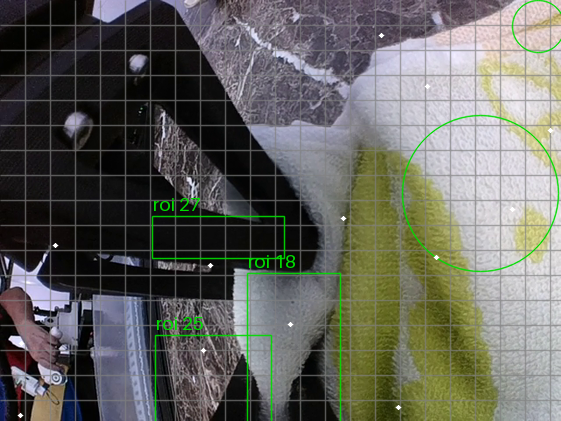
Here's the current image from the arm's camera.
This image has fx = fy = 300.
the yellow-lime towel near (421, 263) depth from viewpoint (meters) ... 0.06
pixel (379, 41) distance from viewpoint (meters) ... 0.10
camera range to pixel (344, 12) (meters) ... 0.12
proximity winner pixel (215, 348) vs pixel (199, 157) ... pixel (215, 348)
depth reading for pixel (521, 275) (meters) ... 0.04
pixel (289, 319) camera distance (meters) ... 0.08
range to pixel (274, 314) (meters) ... 0.08
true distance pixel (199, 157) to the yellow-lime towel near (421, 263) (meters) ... 0.18
